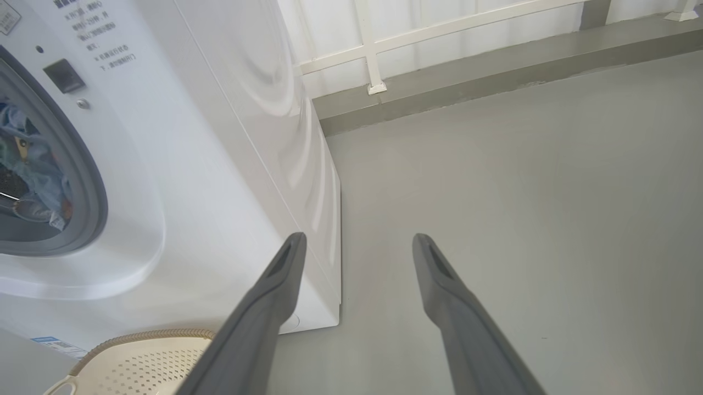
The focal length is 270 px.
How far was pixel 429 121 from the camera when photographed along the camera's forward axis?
974mm

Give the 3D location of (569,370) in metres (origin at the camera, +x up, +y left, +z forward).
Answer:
(-0.214, -0.311, 0.362)

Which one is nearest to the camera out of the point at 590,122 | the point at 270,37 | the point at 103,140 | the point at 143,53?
the point at 143,53

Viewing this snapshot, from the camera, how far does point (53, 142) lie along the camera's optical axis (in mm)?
238

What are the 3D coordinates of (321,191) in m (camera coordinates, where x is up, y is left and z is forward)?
(0.055, 0.057, 0.545)

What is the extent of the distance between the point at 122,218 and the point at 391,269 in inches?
17.61

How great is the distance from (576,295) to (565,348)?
0.323ft

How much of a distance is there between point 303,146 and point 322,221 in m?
0.141

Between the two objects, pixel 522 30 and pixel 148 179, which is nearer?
pixel 148 179

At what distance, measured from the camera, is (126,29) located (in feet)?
0.562

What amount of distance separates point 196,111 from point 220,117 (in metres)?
0.026

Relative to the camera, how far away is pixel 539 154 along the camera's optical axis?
696 millimetres

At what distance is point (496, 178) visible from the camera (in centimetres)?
67.3

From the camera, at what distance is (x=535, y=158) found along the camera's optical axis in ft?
2.267

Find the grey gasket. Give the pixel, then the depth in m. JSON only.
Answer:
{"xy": [90, 186], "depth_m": 0.275}

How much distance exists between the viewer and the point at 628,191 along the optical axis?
0.538 meters

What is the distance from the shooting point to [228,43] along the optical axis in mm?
275
